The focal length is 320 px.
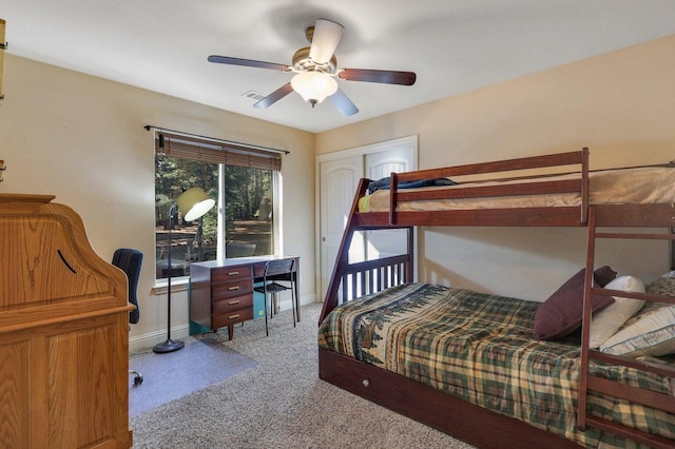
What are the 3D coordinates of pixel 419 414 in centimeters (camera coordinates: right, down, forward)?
(49, 115, 192)

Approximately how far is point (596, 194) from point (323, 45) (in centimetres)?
164

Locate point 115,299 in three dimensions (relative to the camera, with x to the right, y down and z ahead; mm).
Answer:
(-781, 265, 1118)

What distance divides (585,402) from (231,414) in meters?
1.91

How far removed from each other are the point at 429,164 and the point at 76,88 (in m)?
3.35

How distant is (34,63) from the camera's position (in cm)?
250

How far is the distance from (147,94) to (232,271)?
1.91 meters

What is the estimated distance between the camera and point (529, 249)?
112 inches

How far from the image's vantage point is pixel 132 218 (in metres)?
3.00

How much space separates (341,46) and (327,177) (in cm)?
229

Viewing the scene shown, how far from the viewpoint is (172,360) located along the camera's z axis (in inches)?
109

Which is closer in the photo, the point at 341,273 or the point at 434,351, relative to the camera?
the point at 434,351

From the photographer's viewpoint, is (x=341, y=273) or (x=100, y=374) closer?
(x=100, y=374)

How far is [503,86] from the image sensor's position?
295 centimetres

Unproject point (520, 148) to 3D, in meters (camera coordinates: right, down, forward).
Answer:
(1.66, -0.69, 2.88)

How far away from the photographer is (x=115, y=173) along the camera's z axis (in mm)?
2906

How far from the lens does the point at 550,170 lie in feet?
8.87

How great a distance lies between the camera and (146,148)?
10.1ft

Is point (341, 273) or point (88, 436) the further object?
point (341, 273)

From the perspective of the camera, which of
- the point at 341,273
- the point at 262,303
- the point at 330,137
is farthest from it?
the point at 330,137

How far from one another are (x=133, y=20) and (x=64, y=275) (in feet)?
5.93

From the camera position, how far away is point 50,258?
99 cm

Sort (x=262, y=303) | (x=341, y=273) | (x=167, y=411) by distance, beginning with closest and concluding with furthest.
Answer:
1. (x=167, y=411)
2. (x=341, y=273)
3. (x=262, y=303)
